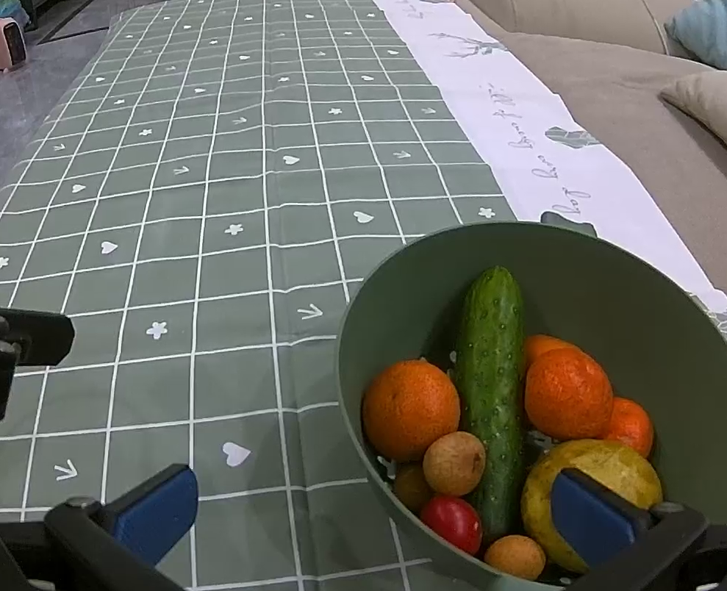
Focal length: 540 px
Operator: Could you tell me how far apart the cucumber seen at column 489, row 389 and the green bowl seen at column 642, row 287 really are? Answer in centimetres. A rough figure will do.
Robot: about 11 cm
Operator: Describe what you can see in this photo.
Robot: A green bowl holding a cucumber, several orange fruits, a yellow fruit, a small red item and some small brown round items sits on a green checked cloth. Dark gripper fingers with blue pads reach in from the bottom of the view. A beige sofa with cushions is in the background on the right.
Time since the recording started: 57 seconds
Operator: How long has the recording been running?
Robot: The recording has been running for 57 seconds.
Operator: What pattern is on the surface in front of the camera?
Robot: White grid lines with hearts, flowers and arrows
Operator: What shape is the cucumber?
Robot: Long and roughly cylindrical
